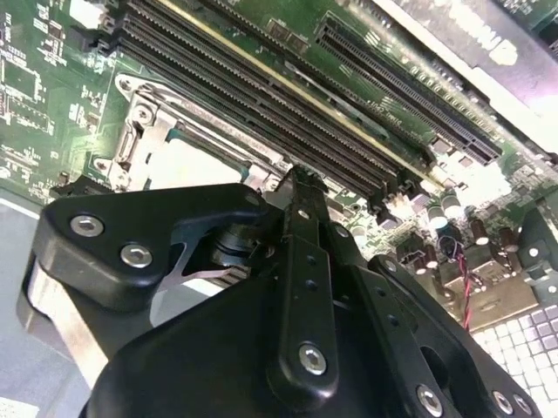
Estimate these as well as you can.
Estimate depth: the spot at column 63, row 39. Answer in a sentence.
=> In this image, the depth of the spot at column 63, row 39 is roughly 0.143 m.
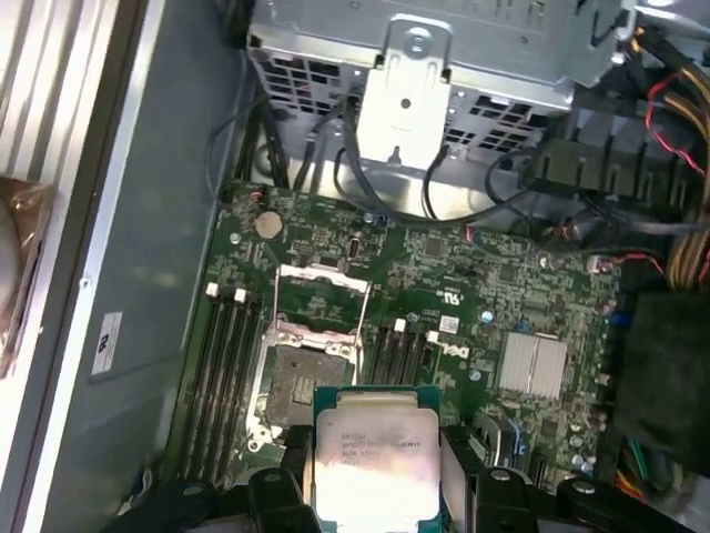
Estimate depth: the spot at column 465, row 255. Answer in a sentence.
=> In this image, the depth of the spot at column 465, row 255 is roughly 0.328 m.
